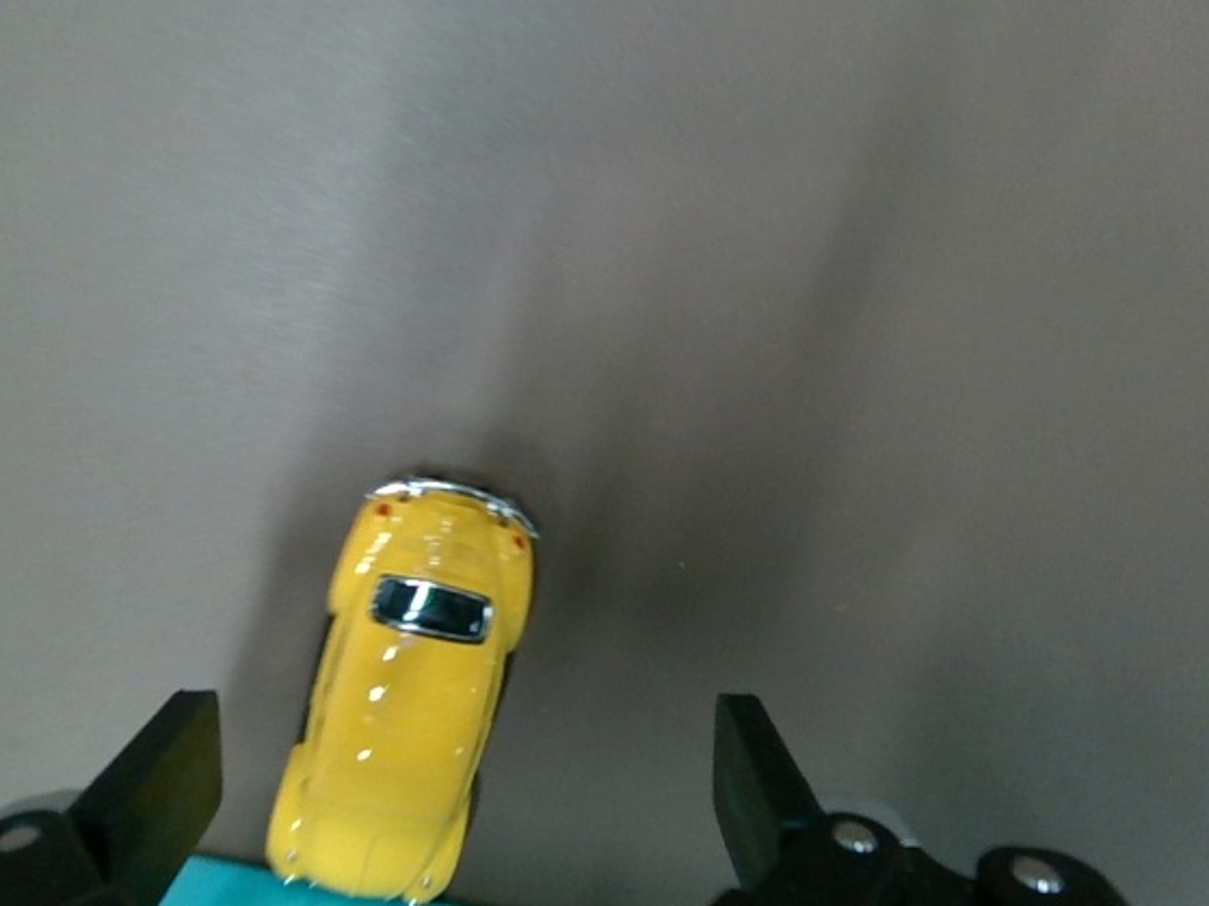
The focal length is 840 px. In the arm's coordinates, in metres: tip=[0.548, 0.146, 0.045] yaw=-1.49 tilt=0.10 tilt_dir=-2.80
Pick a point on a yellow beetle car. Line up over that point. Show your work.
Yellow beetle car: pixel (433, 576)
Spot straight below the gripper: (471, 703)
Error right in the picture ≈ -0.008 m
Error up in the picture ≈ 0.025 m
Picture right, in the arm's axes = (cos(yaw), sin(yaw)) = (cos(-1.49), sin(-1.49)) = (0.081, -0.997)
Picture up, in the arm's axes = (-sin(yaw), cos(yaw)) = (0.997, 0.081)
Move = error right · picture right + error up · picture up = -0.008 · (0.081, -0.997) + 0.025 · (0.997, 0.081) = (0.024, 0.010) m
Goal = tip + move = (0.548, 0.146) + (0.024, 0.010) = (0.572, 0.156) m
Distance to move = √(0.024² + 0.010²) = 0.026 m
Lined up already (within 0.02 m)? 0.026 ≥ 0.02, so no
